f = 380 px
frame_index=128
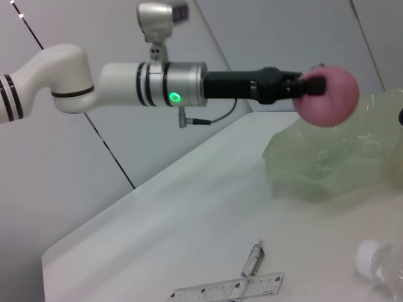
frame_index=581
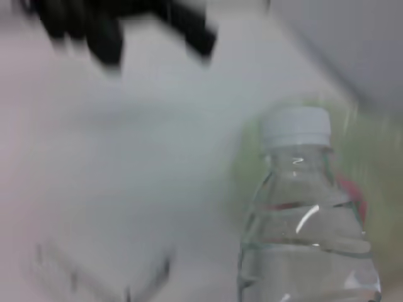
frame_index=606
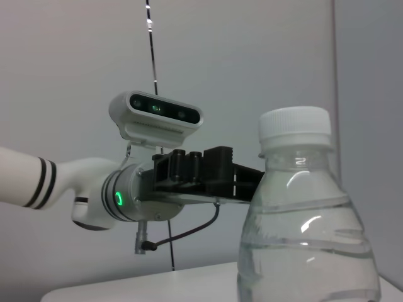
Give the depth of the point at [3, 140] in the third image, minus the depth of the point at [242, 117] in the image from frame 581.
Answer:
12.8 centimetres
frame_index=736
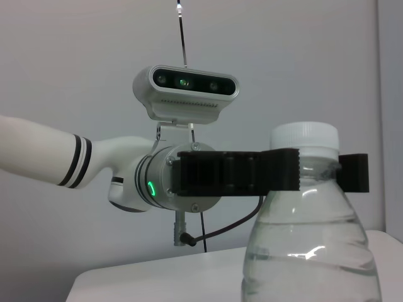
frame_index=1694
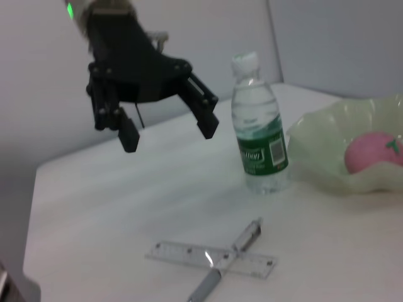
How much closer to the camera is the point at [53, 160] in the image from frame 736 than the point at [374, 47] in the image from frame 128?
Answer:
20.5 centimetres
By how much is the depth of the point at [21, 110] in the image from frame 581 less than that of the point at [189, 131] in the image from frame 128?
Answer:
42.3 centimetres
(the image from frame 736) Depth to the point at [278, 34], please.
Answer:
about 69.3 centimetres
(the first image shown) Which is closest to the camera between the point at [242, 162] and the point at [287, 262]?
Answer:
the point at [287, 262]
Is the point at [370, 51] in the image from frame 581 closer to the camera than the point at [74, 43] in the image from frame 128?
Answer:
yes
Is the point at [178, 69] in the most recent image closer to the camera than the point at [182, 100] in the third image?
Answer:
yes
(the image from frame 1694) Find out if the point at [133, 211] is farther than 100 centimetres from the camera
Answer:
no
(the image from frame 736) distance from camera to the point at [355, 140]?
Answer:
about 73.7 centimetres
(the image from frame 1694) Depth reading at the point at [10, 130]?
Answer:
about 77.2 centimetres
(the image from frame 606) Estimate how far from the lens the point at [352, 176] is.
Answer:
about 74.6 centimetres
